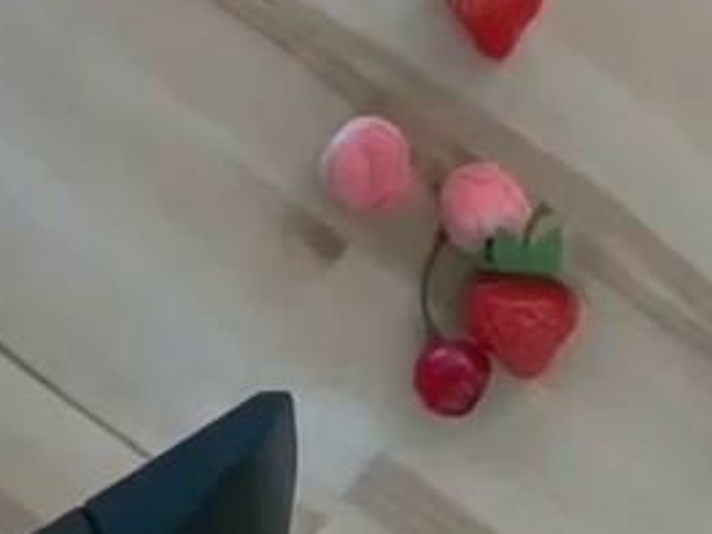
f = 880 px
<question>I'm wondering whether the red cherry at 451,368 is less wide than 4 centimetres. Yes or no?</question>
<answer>yes</answer>
